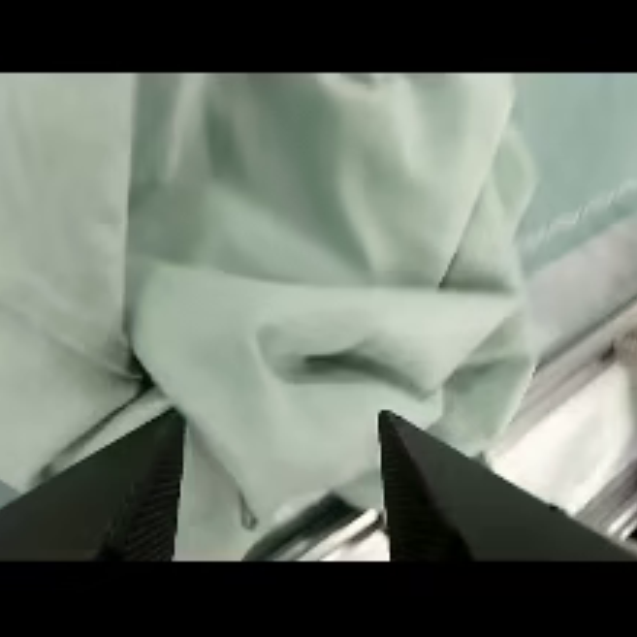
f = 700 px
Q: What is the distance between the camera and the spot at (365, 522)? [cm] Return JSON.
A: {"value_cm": 35.8}
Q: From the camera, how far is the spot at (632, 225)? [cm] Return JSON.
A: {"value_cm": 46.4}
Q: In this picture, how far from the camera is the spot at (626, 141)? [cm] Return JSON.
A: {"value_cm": 45.2}
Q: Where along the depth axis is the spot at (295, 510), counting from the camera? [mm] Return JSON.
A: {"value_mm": 335}
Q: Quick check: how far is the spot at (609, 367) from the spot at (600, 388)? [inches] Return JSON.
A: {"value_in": 0.6}
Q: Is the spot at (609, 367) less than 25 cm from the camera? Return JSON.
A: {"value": false}
